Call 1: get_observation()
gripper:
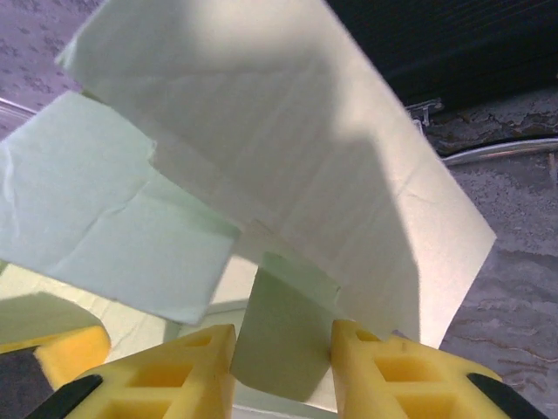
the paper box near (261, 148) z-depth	2.5 inches
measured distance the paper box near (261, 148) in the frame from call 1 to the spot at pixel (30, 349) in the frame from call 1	6.0 inches
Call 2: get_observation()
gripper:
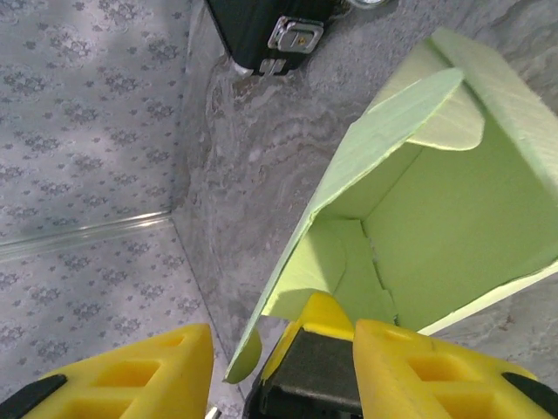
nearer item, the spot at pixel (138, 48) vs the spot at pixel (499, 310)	The spot at pixel (499, 310)
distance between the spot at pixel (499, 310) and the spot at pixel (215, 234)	18.3 inches
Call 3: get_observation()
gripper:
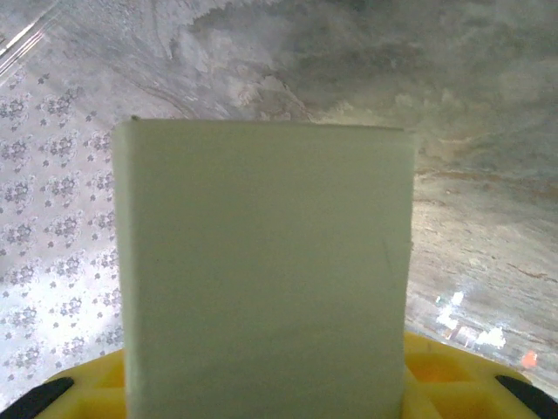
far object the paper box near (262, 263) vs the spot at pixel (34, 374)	The spot at pixel (34, 374)
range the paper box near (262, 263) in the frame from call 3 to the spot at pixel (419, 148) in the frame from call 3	2.6 inches
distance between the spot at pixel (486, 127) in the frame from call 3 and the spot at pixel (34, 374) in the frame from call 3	36.6 inches
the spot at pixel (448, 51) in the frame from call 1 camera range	7.6 inches
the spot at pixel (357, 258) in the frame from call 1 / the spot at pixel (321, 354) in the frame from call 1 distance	1.2 inches
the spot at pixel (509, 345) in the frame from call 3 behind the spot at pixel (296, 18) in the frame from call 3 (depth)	4.5 inches
